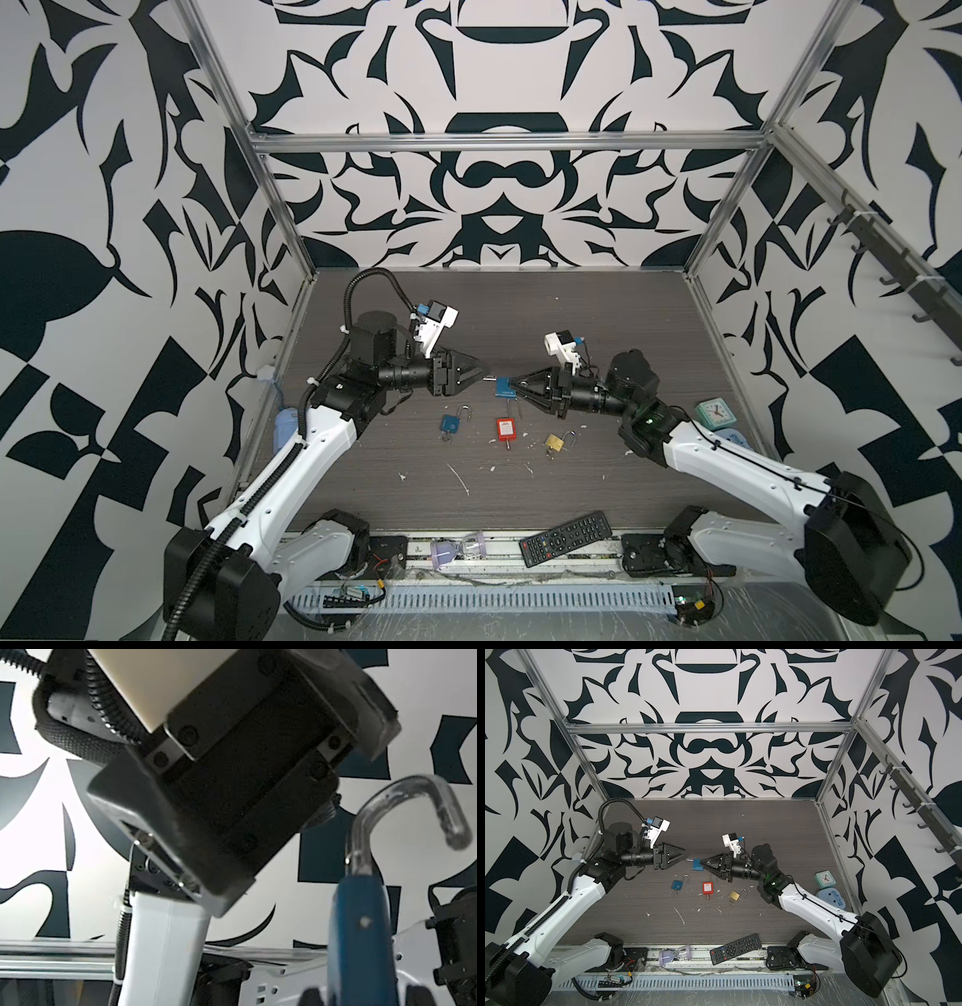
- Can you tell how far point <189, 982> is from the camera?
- 44.2 cm
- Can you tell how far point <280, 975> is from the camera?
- 49.5 cm
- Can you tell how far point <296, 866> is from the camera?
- 77.7 cm
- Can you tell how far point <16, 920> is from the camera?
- 87.7 cm
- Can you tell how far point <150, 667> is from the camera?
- 18.7 cm
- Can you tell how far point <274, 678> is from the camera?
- 18.8 cm
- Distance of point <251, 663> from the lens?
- 18.5 cm
